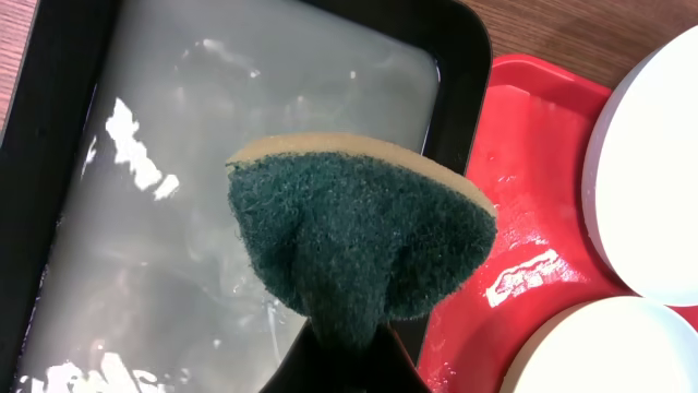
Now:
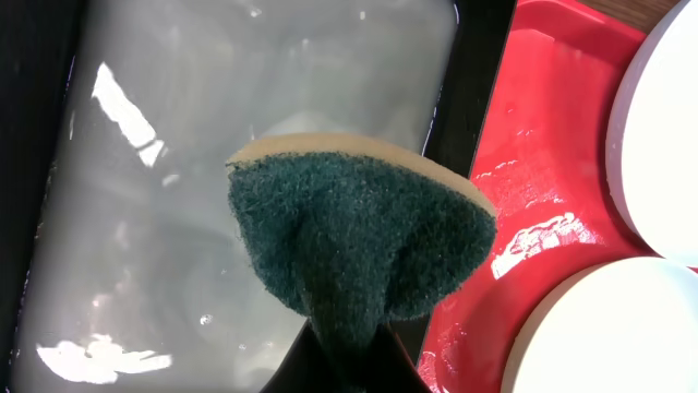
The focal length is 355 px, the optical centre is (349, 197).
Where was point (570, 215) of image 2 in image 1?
[553, 255]
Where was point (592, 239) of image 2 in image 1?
[575, 278]
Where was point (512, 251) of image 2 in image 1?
[497, 291]
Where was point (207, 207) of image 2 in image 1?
[206, 253]
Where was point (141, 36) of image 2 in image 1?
[150, 96]
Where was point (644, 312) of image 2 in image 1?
[628, 350]
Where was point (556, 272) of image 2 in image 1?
[541, 311]
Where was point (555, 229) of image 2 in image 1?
[538, 270]
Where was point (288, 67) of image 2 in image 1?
[284, 122]
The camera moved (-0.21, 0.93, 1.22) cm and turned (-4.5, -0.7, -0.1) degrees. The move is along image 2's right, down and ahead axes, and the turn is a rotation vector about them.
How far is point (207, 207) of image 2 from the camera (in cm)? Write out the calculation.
Match in image 1: (206, 253)
Lens distortion: small
Without the rotation = (206, 253) rotated by (4.5, 0.7, 0.1) degrees = (212, 224)
Disparity in y = 224 − 207 = 17 px
Pixels from centre = 224 − 197 = 27 px
Depth = (focal length × move down − pixels from centre × move ahead) / disparity = (355 × 0.93 − 27 × 1.22) / 17 = (330.15 − 32.94) / 17 = 297.21 / 17 = 17.5 cm
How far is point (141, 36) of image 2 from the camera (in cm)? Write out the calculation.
Match in image 1: (150, 96)
Lens distortion: small
Without the rotation = (150, 96) rotated by (4.5, 0.7, 0.1) degrees = (151, 66)
Disparity in y = 66 − 36 = 30 px
Pixels from centre = 66 − 197 = -131 px
Depth = (focal length × move down − pixels from centre × move ahead) / disparity = (355 × 0.93 − (-131) × 1.22) / 30 = (330.15 − (-159.82)) / 30 = 489.97 / 30 = 16.3 cm
